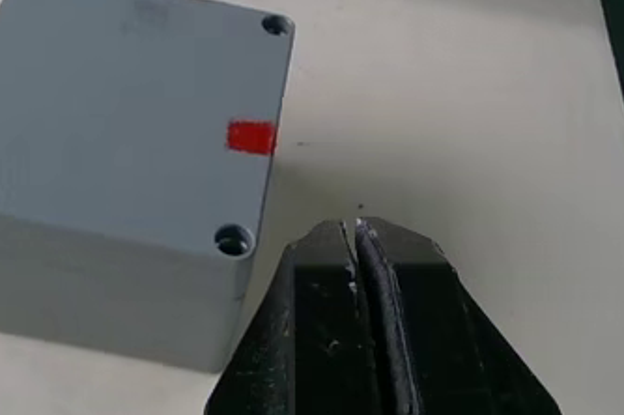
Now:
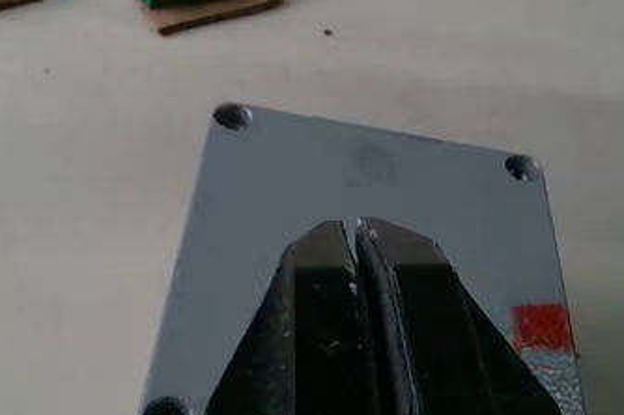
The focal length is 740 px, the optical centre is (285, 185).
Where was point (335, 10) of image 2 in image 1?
out of view
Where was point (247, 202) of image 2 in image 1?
[31, 37]
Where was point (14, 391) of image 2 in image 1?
out of view
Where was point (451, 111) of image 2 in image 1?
[299, 4]
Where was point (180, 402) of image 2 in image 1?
out of view
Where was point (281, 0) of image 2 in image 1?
out of view
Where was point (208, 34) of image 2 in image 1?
out of view
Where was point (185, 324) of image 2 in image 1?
out of view
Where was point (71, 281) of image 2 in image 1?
out of view
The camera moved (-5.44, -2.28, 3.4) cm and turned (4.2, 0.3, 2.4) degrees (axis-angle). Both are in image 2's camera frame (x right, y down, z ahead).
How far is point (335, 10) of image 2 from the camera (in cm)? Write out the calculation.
Match in image 1: out of view, so can't triangulate
Estimated depth ≈ 27.7 cm
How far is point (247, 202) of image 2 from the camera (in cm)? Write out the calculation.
Match in image 1: (31, 37)
Lens distortion: small
With the camera's turn undone = (31, 37) rotated by (-4.2, -0.3, -2.4) degrees = (25, 103)
Parallax in x = 25 - 247 = -222 px
Pixels from centre = 25 - 285 = -260 px
Depth = (focal length · move right - pixels from centre · move ahead) / parallax = (740 · (-5.44) - (-260) · 3.4) / (-222) = (-4025.6 - (-884)) / (-222) = -3141.6 / (-222) = 14.2 cm
